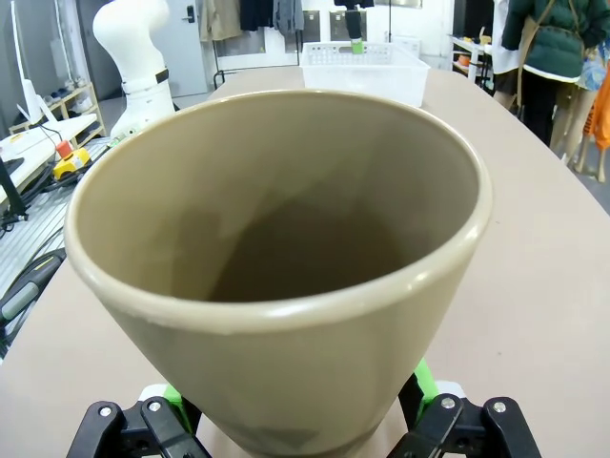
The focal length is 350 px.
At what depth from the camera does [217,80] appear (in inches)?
145.75

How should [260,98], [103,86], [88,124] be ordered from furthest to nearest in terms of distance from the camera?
[103,86]
[88,124]
[260,98]

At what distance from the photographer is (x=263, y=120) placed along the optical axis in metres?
0.111

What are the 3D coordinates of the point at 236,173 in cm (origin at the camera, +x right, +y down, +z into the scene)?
(-2.4, -2.4, 11.7)

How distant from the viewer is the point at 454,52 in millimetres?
2648

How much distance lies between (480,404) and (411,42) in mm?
3941

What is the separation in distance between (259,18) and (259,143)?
388.2cm

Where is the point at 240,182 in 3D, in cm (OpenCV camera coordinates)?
(-2.3, -2.1, 12.0)

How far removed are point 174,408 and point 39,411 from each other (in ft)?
0.572

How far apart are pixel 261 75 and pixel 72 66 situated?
3.141m

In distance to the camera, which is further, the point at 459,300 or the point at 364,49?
the point at 364,49

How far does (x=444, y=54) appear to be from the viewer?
3.310 meters

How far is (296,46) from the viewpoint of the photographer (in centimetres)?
345.2

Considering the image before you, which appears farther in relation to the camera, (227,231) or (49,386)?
(49,386)

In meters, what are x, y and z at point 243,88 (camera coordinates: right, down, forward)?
(-0.130, -0.318, 0.662)

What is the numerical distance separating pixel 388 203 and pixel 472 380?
0.139 metres

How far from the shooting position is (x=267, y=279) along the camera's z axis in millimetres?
145

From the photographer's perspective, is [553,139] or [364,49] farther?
[553,139]

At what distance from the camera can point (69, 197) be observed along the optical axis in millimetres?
666

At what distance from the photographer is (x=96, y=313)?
0.770 feet

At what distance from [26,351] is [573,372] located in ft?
1.328

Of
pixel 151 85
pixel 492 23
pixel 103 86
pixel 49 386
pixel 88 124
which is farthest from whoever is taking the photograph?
pixel 103 86

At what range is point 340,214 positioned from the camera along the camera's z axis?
0.126 metres
